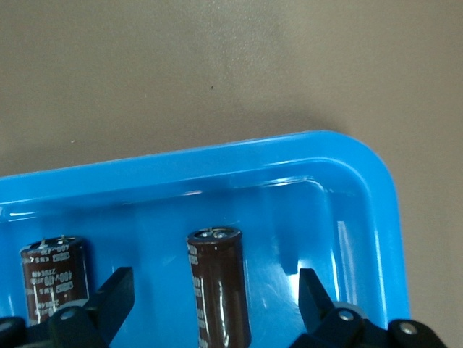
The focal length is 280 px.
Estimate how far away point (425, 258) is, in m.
0.161
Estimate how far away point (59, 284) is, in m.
0.144
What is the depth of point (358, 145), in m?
0.128
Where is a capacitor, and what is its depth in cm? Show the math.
Pixel: (218, 286)
Opposite edges: (195, 290), (245, 286)
Size in pixels = sqrt((245 - 195)^2 + (290 - 286)^2) = 50 px
True size: about 2.6 cm
Distance = focal length * true size / size in pixels = 280 * 2.6 / 50 = 14.6 cm
